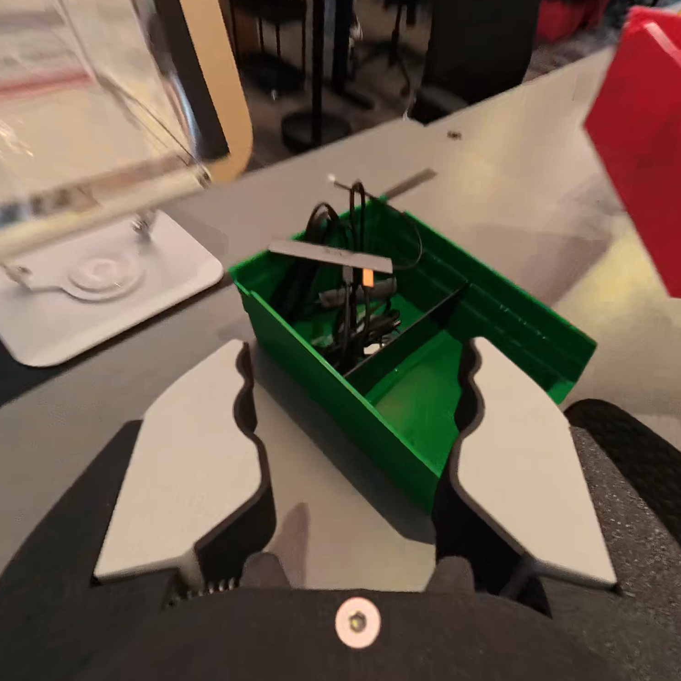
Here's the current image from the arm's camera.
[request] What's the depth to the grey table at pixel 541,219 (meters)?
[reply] About 0.631 m
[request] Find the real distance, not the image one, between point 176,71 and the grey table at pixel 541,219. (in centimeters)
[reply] About 57.0 cm
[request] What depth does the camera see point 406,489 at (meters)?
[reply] About 0.319 m
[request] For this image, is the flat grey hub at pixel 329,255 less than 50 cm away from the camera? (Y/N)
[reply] Y
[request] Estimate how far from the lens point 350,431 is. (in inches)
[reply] About 13.7 in
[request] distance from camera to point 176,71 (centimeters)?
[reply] About 33.0 cm
